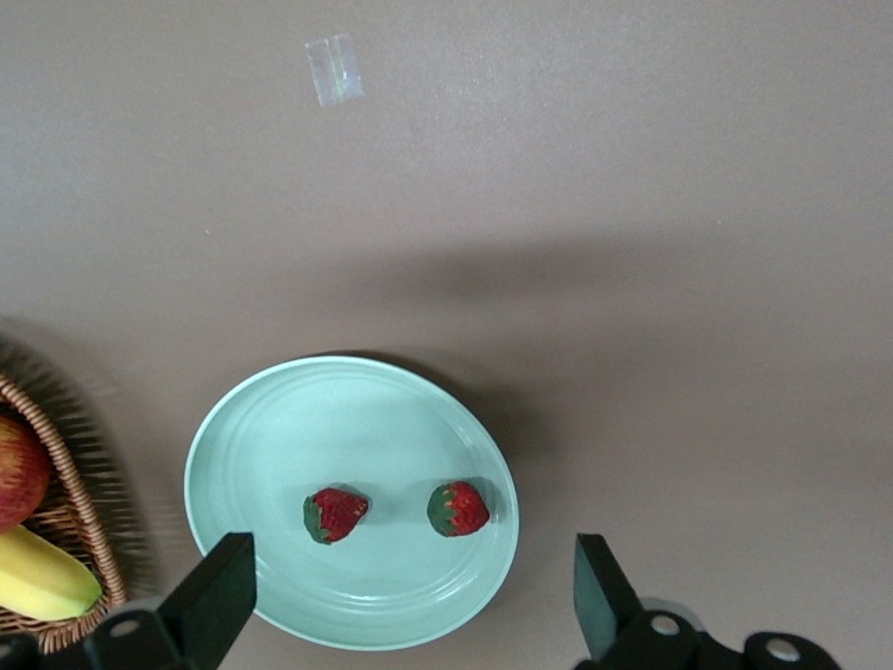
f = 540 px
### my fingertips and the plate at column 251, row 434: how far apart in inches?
roughly 7.7 inches

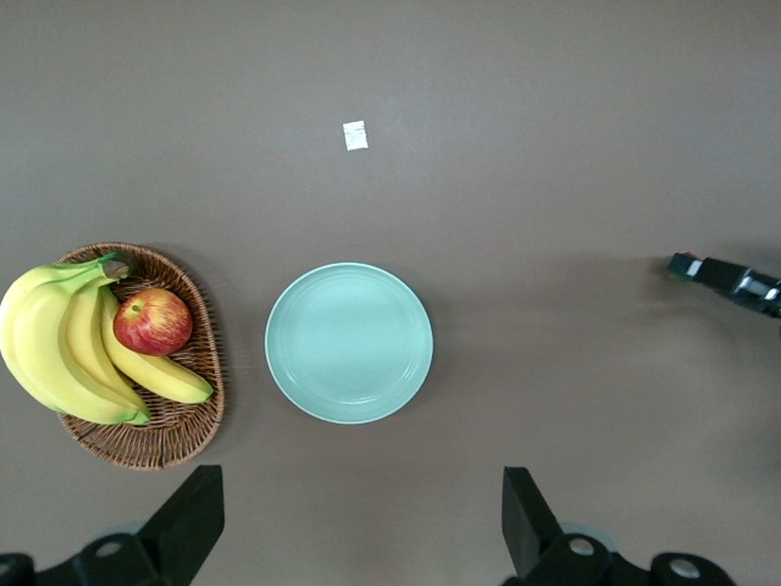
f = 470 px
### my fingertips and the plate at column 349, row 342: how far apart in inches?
roughly 16.4 inches

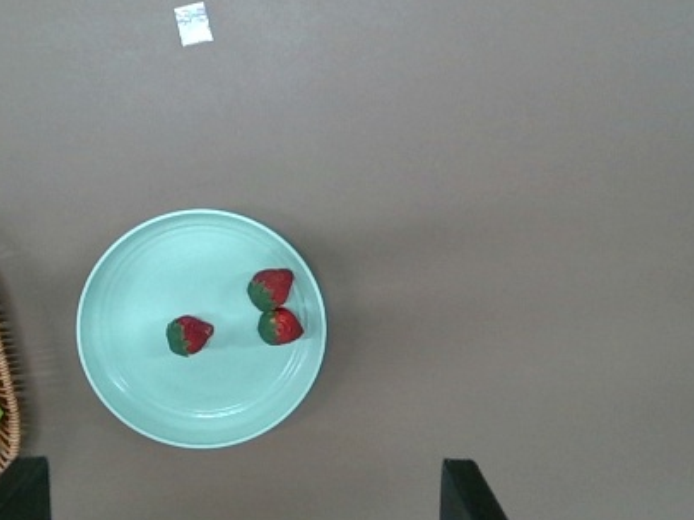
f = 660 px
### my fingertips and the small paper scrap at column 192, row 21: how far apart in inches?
roughly 16.4 inches

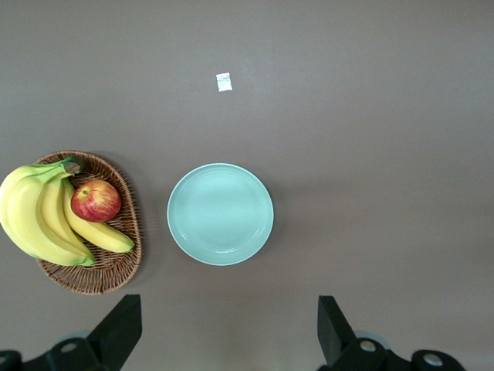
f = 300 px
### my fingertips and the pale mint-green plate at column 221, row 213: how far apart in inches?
roughly 16.4 inches

